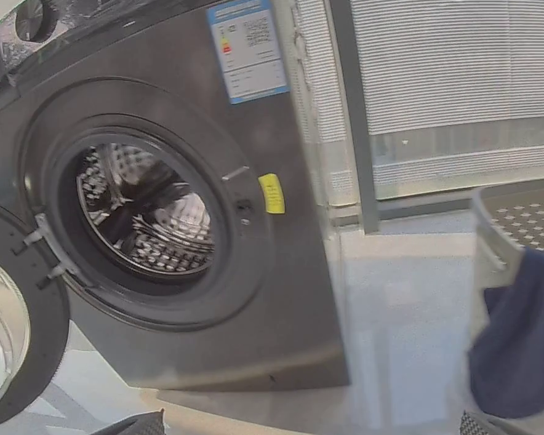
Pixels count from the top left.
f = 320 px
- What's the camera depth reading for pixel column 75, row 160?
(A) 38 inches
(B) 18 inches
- (B) 18 inches
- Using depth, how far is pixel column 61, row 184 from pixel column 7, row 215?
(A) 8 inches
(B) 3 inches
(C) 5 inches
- (C) 5 inches
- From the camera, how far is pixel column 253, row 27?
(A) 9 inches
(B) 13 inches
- (B) 13 inches
